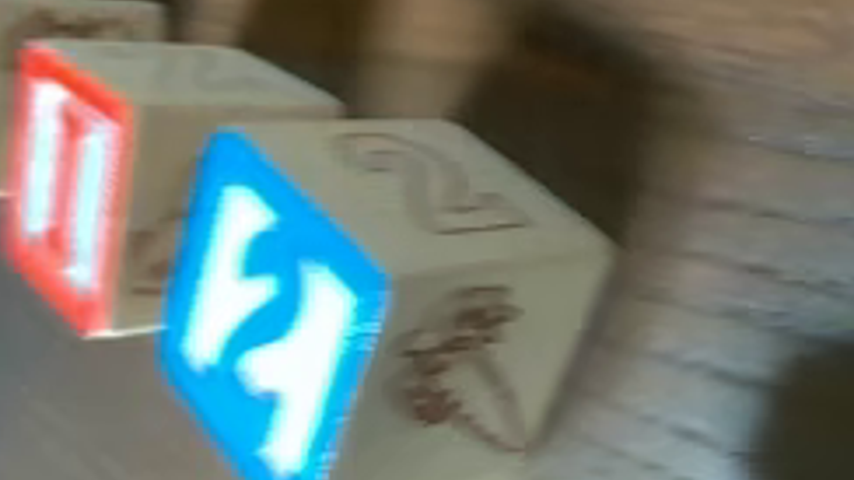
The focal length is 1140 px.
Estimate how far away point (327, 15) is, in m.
0.149
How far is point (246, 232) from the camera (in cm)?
10.7
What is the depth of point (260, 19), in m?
0.160
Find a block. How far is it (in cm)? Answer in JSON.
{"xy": [390, 268], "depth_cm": 9.5}
